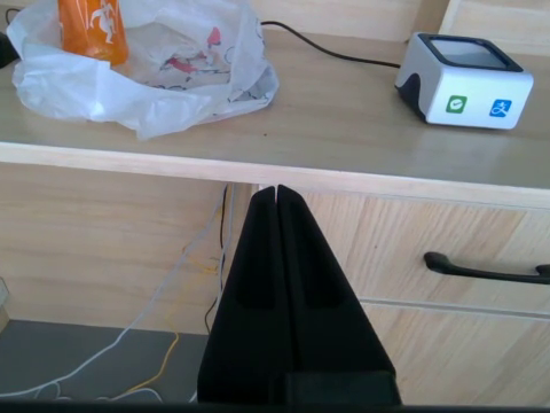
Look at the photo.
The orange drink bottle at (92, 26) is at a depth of 36 centimetres.
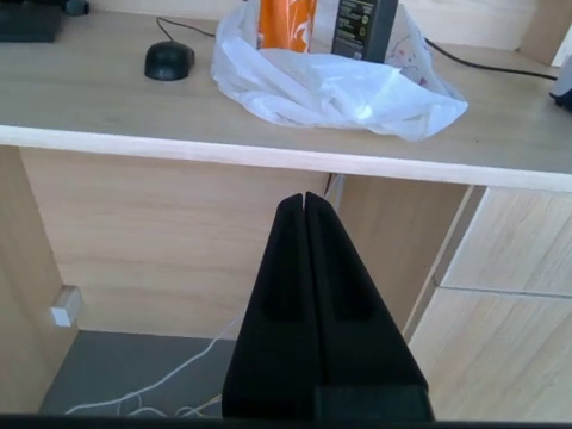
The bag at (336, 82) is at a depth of 30 centimetres.
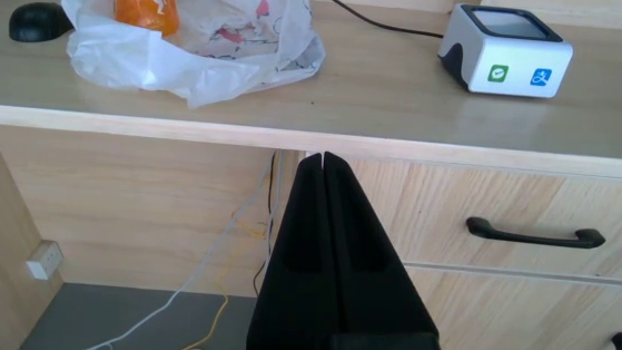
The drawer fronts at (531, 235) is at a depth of 37 centimetres.
